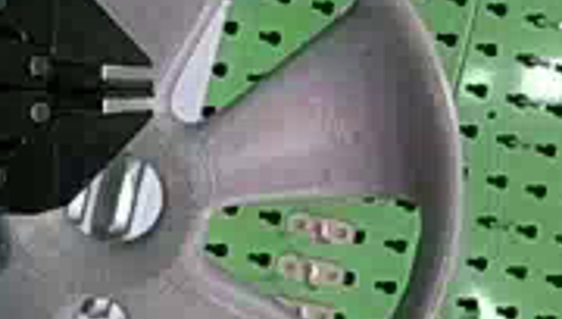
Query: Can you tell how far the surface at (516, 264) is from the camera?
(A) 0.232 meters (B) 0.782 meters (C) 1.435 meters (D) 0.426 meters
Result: (B) 0.782 meters
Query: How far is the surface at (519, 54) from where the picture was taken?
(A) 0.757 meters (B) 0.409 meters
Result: (A) 0.757 meters
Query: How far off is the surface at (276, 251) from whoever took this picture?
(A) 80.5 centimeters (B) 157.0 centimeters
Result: (A) 80.5 centimeters
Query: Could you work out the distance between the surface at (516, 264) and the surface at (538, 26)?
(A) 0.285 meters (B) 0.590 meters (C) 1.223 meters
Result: (A) 0.285 meters
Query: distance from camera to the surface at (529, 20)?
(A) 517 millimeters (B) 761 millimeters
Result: (B) 761 millimeters
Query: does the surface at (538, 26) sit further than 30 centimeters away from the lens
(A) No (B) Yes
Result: (B) Yes
